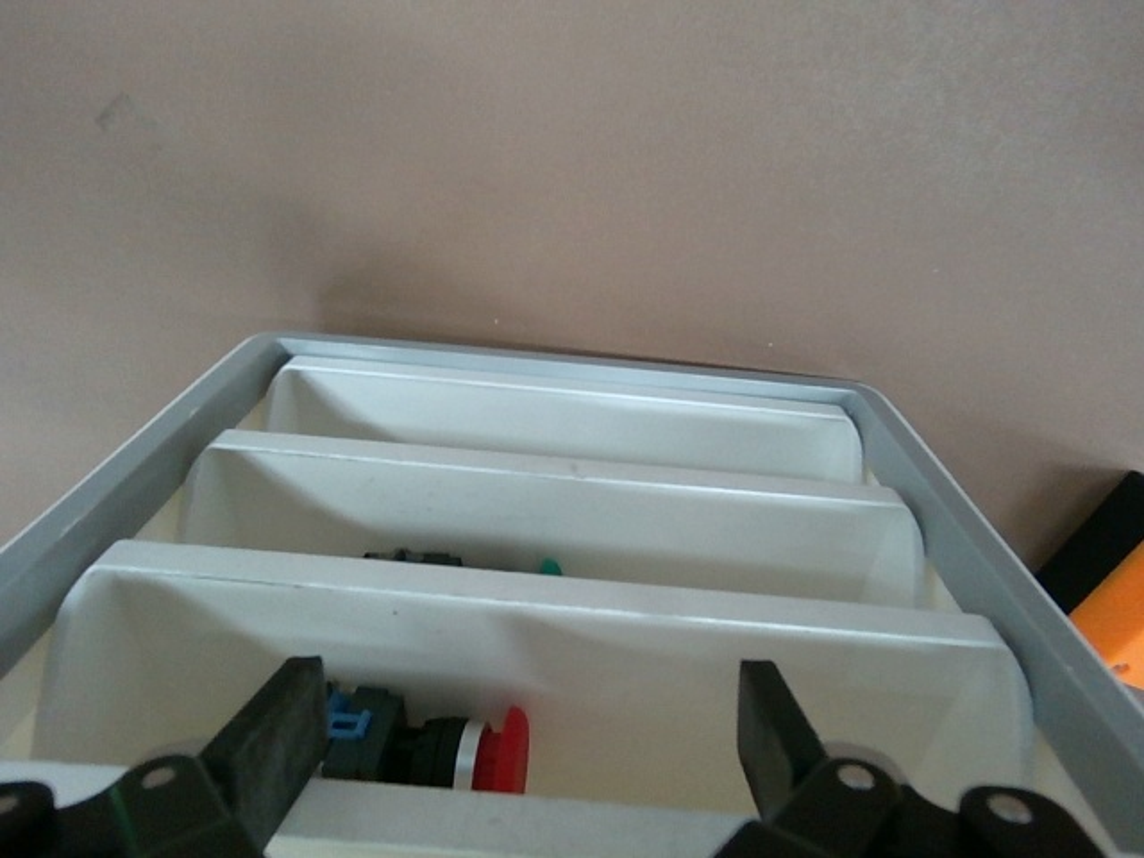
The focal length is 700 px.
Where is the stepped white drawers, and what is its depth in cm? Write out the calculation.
Location: (537, 626)
Edges: (13, 597), (1034, 597)
Size in pixels = 1034 - 13 = 1021 px
True size ~ 26.7 cm
Depth = focal length * true size / size in pixels = 700 * 26.7 / 1021 = 18.3 cm
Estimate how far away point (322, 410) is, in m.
0.308
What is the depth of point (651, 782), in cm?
21.9
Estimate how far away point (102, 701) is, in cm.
18.6
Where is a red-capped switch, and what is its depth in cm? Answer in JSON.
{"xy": [447, 748], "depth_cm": 19.7}
